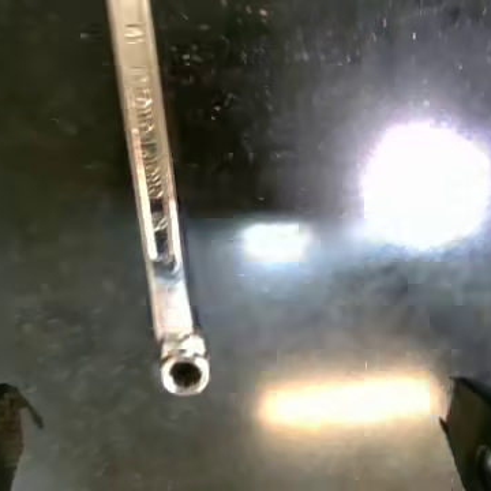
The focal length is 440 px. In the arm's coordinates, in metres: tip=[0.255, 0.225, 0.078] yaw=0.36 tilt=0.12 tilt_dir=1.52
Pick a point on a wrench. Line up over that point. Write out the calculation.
Wrench: at (156, 205)
Where the gripper would land: (227, 272)
Error right in the picture: about -0.025 m
Error up in the picture: about 0.027 m
Picture right, in the arm's axes = (cos(yaw), sin(yaw)) = (cos(0.36), sin(0.36)) = (0.936, 0.352)
Picture up, in the arm's axes = (-sin(yaw), cos(yaw)) = (-0.352, 0.936)
Move = error right * picture right + error up * picture up = -0.025 * (0.936, 0.352) + 0.027 * (-0.352, 0.936) = (-0.033, 0.016) m
New position = tip + move = (0.255, 0.225) + (-0.033, 0.016) = (0.222, 0.241) m
Length of the move = sqrt((-0.033)^2 + 0.016^2) = 0.037 m
Lined up already (within 0.02 m)? 0.037 >= 0.02, so no
